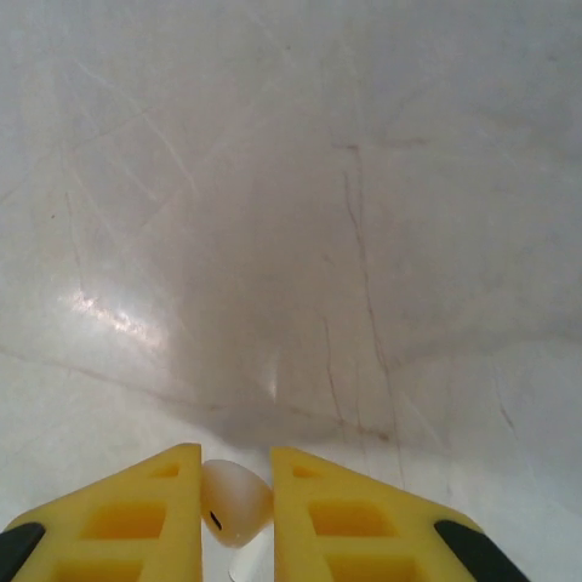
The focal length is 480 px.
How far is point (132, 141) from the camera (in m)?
0.08
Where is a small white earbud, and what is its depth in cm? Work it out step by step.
Pixel: (237, 497)
Edges: (237, 463), (237, 546)
Size in pixels = 546 - 463 = 83 px
Actual size ≈ 1.6 cm
Distance = focal length × actual size / size in pixels = 480 × 1.6 / 83 = 9.3 cm
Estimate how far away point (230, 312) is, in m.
0.09
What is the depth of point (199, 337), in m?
0.10
